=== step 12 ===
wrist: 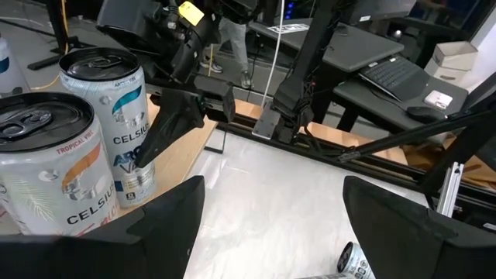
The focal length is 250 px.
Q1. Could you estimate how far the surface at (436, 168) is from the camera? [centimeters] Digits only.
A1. 55

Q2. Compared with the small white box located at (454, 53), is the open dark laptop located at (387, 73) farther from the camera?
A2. no

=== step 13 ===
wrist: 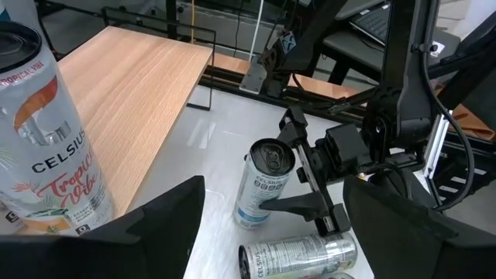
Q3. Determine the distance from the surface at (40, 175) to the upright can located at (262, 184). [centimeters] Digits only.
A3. 21

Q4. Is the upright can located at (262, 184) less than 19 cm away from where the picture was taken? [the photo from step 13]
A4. no

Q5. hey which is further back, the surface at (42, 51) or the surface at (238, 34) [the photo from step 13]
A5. surface at (238, 34)

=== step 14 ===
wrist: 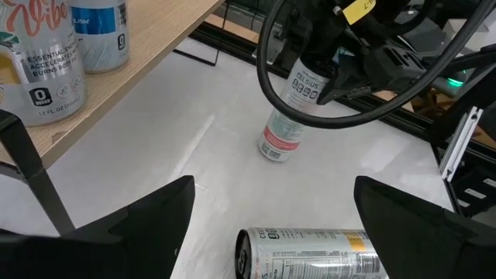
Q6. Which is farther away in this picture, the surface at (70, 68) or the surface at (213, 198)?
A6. surface at (213, 198)

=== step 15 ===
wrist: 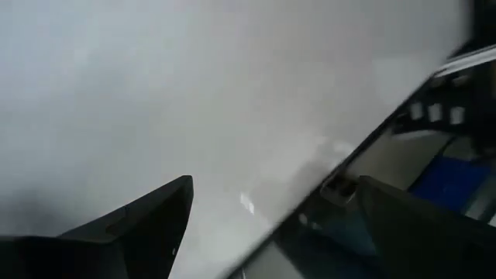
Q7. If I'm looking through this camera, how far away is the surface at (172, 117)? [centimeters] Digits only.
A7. 24

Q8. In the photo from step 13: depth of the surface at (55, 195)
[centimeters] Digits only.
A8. 15

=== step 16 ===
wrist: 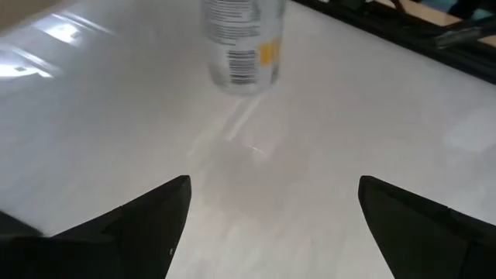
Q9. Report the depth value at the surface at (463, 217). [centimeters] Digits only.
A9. 7

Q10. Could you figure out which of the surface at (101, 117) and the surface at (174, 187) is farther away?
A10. surface at (101, 117)

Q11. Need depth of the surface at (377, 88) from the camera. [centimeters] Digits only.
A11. 34

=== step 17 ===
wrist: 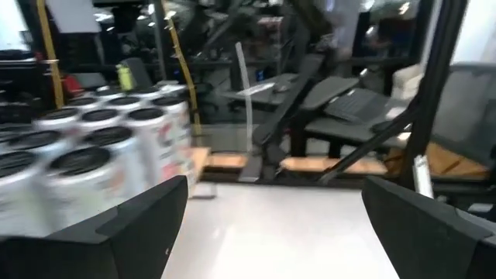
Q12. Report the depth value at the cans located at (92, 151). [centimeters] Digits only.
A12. 23

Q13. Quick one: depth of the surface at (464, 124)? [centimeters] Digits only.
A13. 109

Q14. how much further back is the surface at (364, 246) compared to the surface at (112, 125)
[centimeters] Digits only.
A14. 22

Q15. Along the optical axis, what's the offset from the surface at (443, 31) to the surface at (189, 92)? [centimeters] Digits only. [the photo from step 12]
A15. -231

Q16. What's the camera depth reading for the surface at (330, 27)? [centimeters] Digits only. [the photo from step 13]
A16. 80

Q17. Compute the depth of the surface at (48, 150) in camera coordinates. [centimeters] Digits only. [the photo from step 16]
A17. 23

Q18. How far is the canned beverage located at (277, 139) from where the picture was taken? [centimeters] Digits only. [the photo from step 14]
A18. 35

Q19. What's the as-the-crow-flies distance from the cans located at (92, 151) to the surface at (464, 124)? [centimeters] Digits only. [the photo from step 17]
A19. 139

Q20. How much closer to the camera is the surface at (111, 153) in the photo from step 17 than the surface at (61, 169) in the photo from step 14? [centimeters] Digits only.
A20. 5

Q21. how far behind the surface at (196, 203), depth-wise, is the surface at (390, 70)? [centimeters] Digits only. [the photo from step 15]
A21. 12

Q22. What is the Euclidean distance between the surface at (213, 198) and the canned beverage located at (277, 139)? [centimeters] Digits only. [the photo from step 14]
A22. 12

